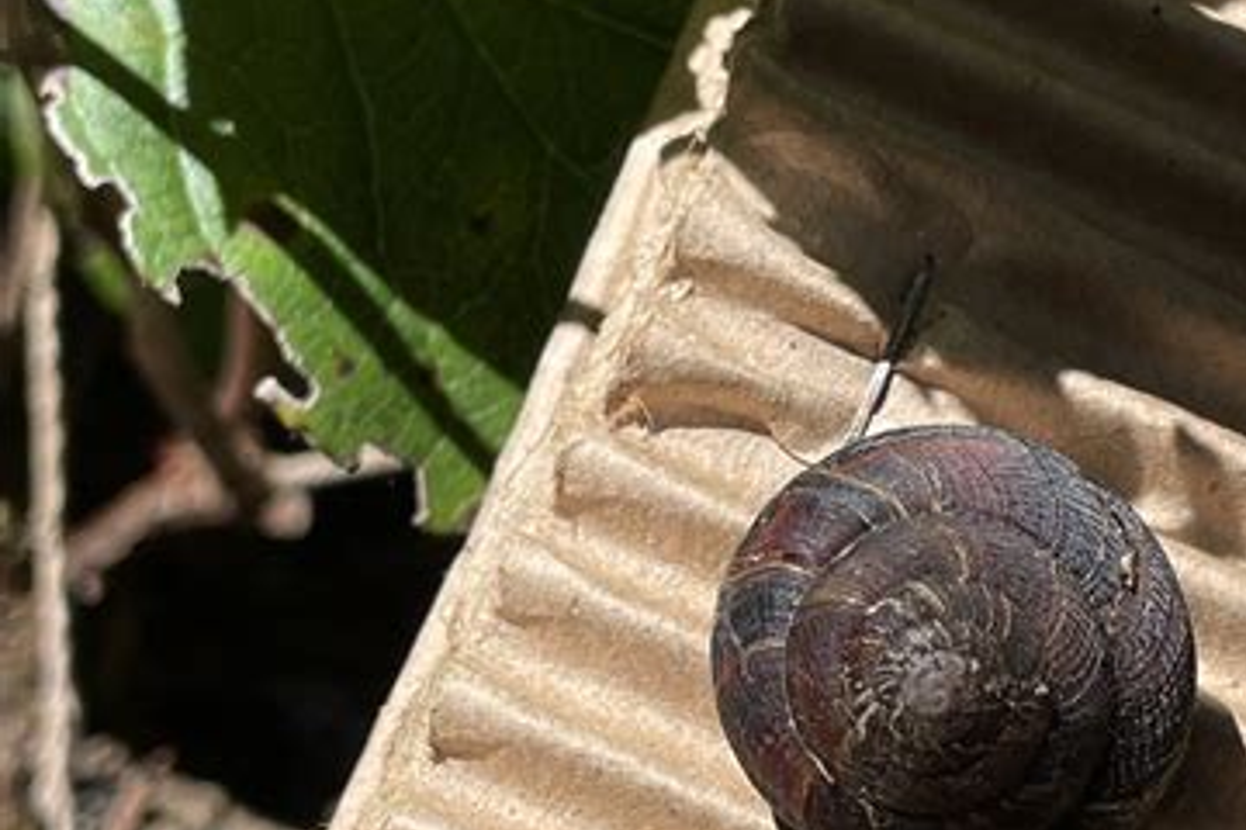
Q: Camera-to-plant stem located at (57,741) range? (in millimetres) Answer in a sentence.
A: As far as I can tell, the plant stem located at (57,741) is 231 mm from the camera.
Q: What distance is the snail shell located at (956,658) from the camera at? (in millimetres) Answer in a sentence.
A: Relative to the camera, the snail shell located at (956,658) sits at a depth of 168 mm.
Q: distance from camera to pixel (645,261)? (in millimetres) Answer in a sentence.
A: As far as I can tell, pixel (645,261) is 170 mm from the camera.
